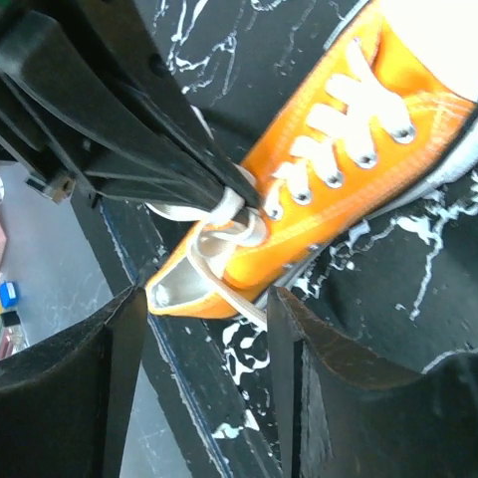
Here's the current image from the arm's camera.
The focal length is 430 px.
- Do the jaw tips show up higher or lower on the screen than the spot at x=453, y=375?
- higher
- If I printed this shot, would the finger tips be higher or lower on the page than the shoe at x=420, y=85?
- lower
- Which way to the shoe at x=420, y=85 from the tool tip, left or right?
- right
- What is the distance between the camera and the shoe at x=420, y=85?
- about 16.0 centimetres
